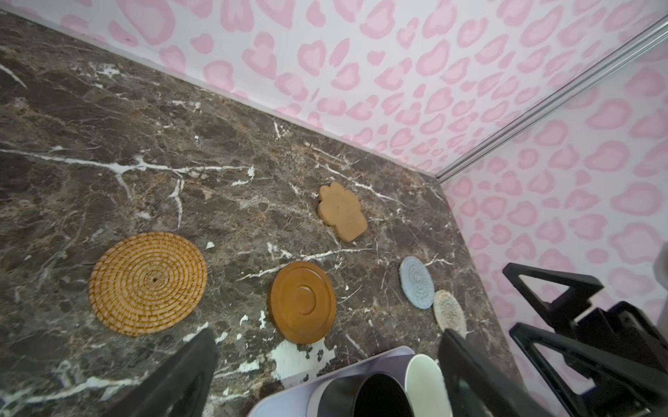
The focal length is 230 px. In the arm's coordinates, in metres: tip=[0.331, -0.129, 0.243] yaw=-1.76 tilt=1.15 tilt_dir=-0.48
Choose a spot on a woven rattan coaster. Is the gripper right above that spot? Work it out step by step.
Woven rattan coaster: at (147, 284)
Where the gripper would land: (207, 367)
Offset right in the image ~ -0.081 m
Offset up in the image ~ 0.072 m
Image right, in the arm's axes = (cos(yaw), sin(yaw)) = (cos(-1.76), sin(-1.76)) = (-0.188, -0.982)
Image up, in the arm's axes = (-sin(yaw), cos(yaw)) = (0.982, -0.188)
Move = offset right * image right + offset up * image up = -0.081 * (-0.188, -0.982) + 0.072 * (0.982, -0.188) = (0.086, 0.066) m
Goal = tip + move = (0.331, -0.129) + (0.086, 0.066) = (0.417, -0.063) m
Distance to move = sqrt(0.086**2 + 0.066**2) = 0.108 m
Lined up (within 0.02 m)? 0.108 >= 0.02, so no
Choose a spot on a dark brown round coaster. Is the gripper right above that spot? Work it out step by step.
Dark brown round coaster: at (302, 300)
Where the gripper would land: (207, 367)
Offset right in the image ~ 0.111 m
Offset up in the image ~ 0.080 m
Image right, in the arm's axes = (cos(yaw), sin(yaw)) = (cos(-1.76), sin(-1.76)) = (-0.188, -0.982)
Image up, in the arm's axes = (-sin(yaw), cos(yaw)) = (0.982, -0.188)
Move = offset right * image right + offset up * image up = 0.111 * (-0.188, -0.982) + 0.080 * (0.982, -0.188) = (0.058, -0.124) m
Goal = tip + move = (0.331, -0.129) + (0.058, -0.124) = (0.389, -0.253) m
Distance to move = sqrt(0.058**2 + (-0.124)**2) = 0.137 m
Lined up (within 0.02 m)? 0.137 >= 0.02, so no
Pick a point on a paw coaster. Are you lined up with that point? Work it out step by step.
Paw coaster: at (339, 206)
Where the gripper would land: (207, 367)
Offset right in the image ~ 0.185 m
Offset up in the image ~ 0.266 m
Image right, in the arm's axes = (cos(yaw), sin(yaw)) = (cos(-1.76), sin(-1.76)) = (-0.188, -0.982)
Image up, in the arm's axes = (-sin(yaw), cos(yaw)) = (0.982, -0.188)
Move = offset right * image right + offset up * image up = 0.185 * (-0.188, -0.982) + 0.266 * (0.982, -0.188) = (0.226, -0.232) m
Goal = tip + move = (0.331, -0.129) + (0.226, -0.232) = (0.557, -0.361) m
Distance to move = sqrt(0.226**2 + (-0.232)**2) = 0.324 m
Lined up (within 0.02 m)? 0.324 >= 0.02, so no
